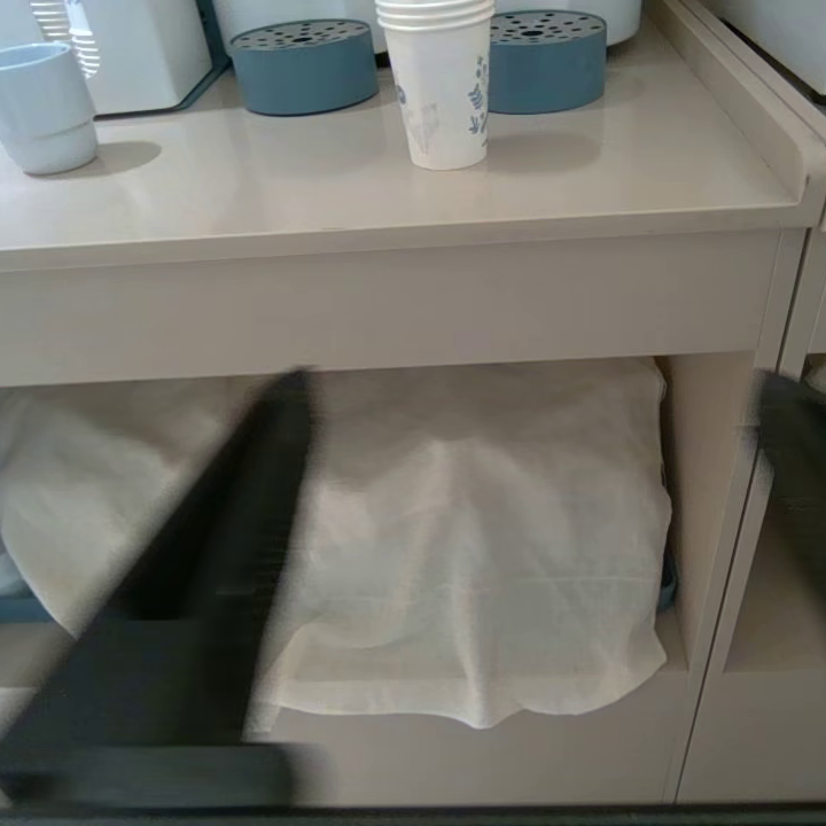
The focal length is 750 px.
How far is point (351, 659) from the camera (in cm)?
75.1
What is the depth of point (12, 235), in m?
0.46
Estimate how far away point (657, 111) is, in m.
0.55
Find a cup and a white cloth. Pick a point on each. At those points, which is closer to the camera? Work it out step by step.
Cup: pixel (21, 78), depth ≈ 49.5 cm
White cloth: pixel (475, 581), depth ≈ 72.0 cm
Depths: 49.5 < 72.0
Closer: cup
